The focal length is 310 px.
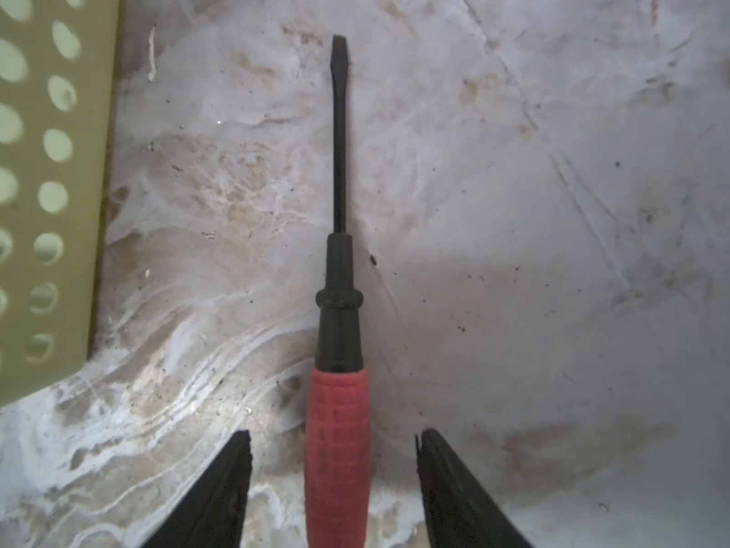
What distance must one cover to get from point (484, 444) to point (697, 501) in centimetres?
7.3

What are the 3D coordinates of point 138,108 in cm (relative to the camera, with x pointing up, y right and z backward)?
(5.8, -8.6, -10.8)

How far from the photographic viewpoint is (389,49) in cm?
11.0

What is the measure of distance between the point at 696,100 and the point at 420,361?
0.124m

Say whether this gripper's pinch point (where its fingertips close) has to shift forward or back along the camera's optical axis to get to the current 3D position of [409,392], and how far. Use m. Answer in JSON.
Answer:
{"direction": "forward", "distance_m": 0.020}

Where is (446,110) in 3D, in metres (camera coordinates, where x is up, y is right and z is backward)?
(0.054, 0.028, -0.111)

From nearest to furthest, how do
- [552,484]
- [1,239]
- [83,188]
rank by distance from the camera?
[1,239] → [83,188] → [552,484]

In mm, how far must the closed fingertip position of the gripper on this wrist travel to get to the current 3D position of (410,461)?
36

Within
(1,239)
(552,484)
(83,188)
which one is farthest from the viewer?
(552,484)

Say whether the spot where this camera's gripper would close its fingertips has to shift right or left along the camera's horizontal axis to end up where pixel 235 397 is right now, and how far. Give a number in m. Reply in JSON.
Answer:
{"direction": "left", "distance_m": 0.039}

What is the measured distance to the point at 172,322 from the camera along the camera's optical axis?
11.1 centimetres

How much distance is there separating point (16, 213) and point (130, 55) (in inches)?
2.74

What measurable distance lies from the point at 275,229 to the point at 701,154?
0.147 metres

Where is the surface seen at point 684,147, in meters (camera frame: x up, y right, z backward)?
(0.040, 0.107, -0.114)

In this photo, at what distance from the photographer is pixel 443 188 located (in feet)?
0.368

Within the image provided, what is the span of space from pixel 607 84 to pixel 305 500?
0.163 m

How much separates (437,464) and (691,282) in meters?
0.107

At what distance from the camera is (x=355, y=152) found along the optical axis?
0.111 metres

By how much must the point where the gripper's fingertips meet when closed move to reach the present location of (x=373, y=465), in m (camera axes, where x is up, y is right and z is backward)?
(-0.016, 0.013, -0.020)

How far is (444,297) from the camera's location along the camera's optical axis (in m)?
0.113

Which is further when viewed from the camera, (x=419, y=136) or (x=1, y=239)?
(x=419, y=136)

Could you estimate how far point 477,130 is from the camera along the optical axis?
112mm

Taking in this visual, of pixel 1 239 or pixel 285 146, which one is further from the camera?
pixel 285 146

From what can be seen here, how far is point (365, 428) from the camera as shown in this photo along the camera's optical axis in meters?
0.097

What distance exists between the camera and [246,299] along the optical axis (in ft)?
0.365

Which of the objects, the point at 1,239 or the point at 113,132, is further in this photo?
the point at 113,132

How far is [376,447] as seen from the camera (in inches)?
4.49
